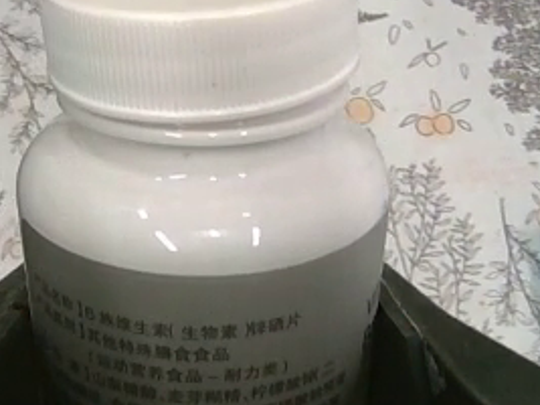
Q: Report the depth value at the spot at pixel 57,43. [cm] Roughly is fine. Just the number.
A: 9
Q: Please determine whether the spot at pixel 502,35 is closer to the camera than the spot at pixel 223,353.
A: no
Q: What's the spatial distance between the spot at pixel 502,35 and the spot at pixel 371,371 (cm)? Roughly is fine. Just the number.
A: 28
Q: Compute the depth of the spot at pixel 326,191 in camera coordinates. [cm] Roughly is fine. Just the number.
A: 10
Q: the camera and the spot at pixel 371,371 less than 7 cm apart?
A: no
